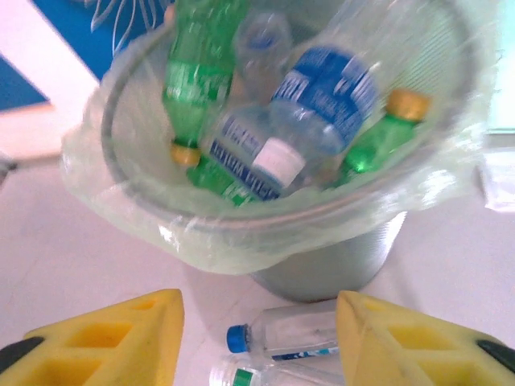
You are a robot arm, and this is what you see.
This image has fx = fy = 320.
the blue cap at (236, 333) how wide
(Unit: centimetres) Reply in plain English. 2.5 centimetres or so.
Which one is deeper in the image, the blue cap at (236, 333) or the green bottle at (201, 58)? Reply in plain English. The blue cap is further.
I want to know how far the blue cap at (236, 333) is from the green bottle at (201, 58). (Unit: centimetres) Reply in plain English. About 29.6 centimetres apart.
